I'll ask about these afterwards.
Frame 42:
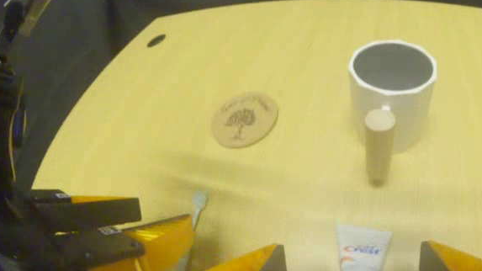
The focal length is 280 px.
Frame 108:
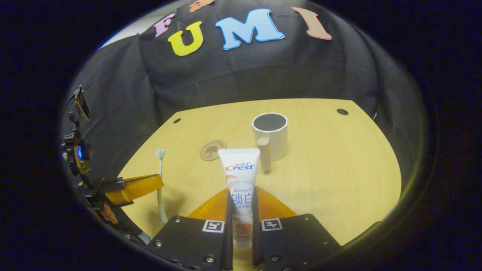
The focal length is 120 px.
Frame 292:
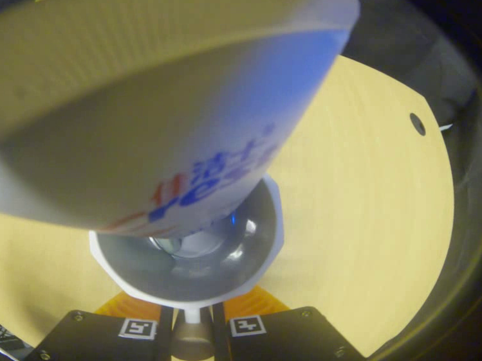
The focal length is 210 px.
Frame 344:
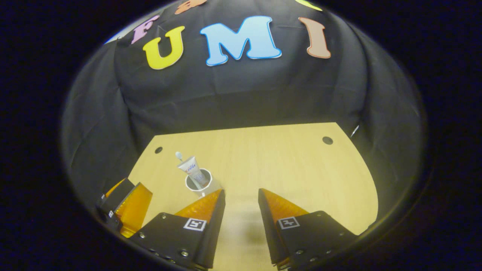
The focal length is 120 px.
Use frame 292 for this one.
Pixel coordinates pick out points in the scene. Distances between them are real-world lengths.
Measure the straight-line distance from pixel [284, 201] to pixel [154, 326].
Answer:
17.4 cm.
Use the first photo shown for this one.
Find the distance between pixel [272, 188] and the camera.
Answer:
27.6 cm.
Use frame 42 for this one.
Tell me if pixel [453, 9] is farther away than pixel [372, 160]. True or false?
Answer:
True.
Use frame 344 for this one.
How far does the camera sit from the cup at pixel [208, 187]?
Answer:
27.6 cm.
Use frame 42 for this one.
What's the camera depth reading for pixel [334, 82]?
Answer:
33.5 cm.
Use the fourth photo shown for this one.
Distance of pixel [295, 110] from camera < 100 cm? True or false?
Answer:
True.
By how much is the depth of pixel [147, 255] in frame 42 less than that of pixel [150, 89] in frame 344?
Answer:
35.9 cm.
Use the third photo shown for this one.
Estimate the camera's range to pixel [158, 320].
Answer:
6.6 cm.
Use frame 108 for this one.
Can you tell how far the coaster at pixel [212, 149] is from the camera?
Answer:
36.2 cm.
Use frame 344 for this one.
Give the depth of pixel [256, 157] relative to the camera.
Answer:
45.0 cm.
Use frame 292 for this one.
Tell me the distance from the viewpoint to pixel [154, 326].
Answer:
5.9 cm.
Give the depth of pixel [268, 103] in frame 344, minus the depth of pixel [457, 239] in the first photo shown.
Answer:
40.2 cm.
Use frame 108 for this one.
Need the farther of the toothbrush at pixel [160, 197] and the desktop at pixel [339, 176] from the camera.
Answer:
The desktop.
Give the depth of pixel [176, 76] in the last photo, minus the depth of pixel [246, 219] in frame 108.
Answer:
38.0 cm.
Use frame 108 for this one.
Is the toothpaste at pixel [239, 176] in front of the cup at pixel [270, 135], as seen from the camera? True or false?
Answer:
True.
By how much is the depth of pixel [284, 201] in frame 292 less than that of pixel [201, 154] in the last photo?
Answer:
27.8 cm.
